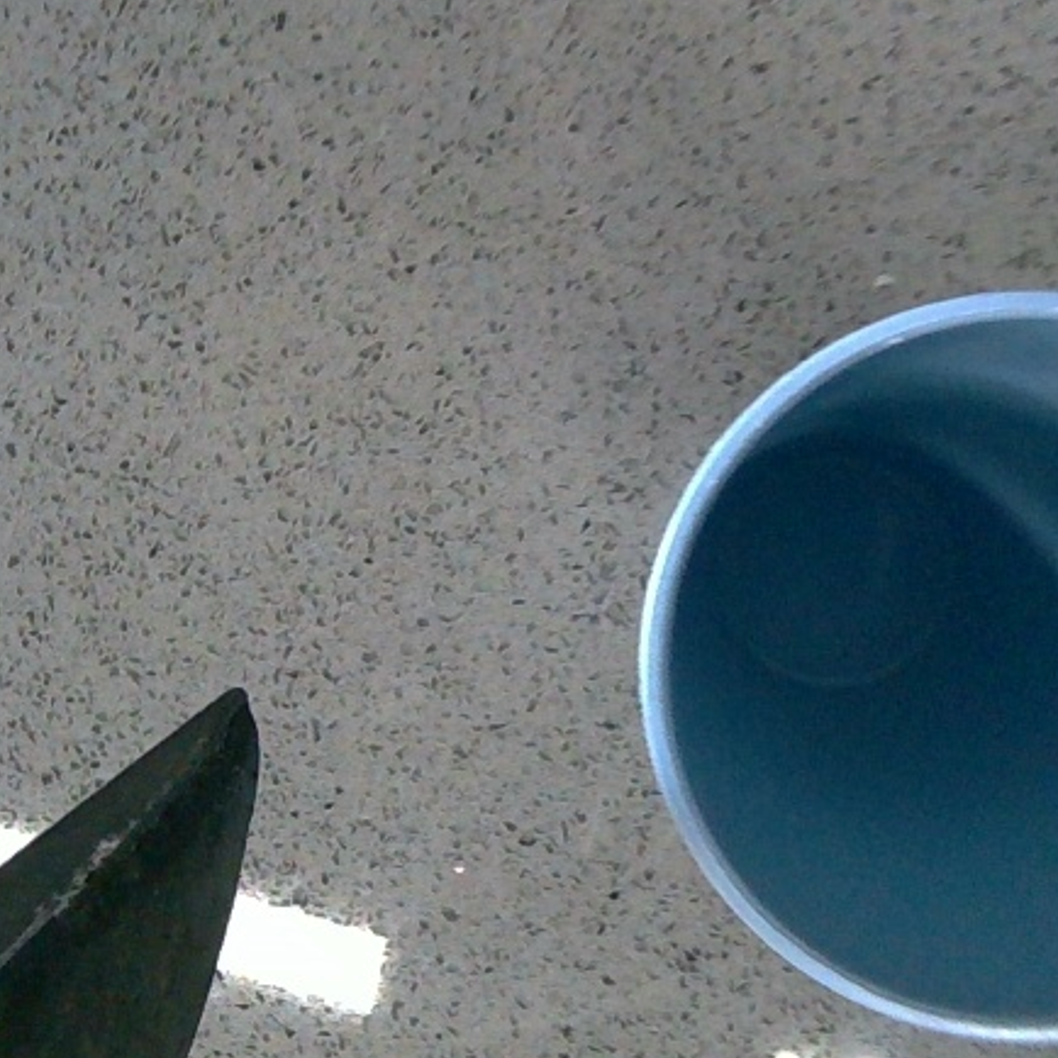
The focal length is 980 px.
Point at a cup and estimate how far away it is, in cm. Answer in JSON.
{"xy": [949, 656], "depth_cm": 19.5}
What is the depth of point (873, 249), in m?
0.205
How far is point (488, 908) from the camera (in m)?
0.212
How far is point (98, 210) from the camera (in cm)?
21.9
